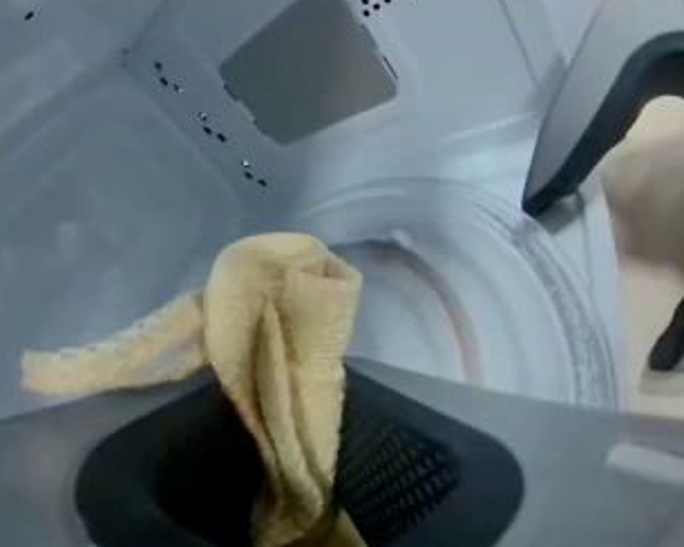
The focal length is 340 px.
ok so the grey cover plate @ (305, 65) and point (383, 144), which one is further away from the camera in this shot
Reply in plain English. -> Comparing how far the grey cover plate @ (305, 65) and point (383, 144) are from the camera, the farther is point (383, 144).
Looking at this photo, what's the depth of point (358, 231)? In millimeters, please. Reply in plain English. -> Looking through the camera, point (358, 231) is about 195 mm away.
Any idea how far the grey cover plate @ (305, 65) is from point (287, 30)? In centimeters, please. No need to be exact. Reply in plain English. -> A straight line from the grey cover plate @ (305, 65) to point (287, 30) would be 2 cm long.
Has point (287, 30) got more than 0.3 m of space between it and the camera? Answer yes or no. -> no
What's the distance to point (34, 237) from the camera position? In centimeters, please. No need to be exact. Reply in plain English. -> Seen from the camera, point (34, 237) lies at a depth of 17 cm.
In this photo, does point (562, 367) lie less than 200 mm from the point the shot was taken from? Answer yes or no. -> yes
